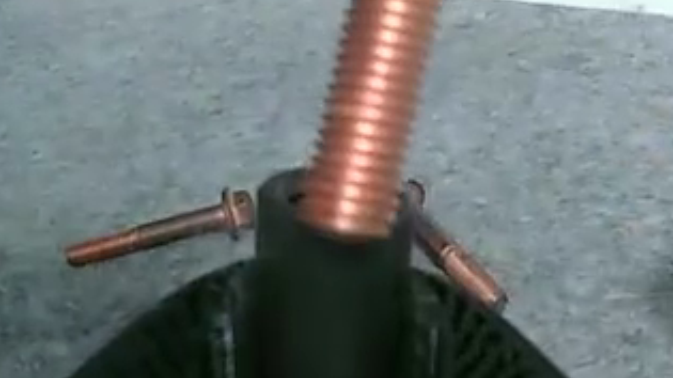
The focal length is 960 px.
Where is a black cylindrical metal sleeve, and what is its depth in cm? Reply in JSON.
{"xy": [325, 297], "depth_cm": 11.1}
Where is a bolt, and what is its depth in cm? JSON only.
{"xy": [231, 216], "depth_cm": 37.2}
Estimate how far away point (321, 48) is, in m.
0.515
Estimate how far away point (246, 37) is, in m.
0.545
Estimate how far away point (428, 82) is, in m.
0.466
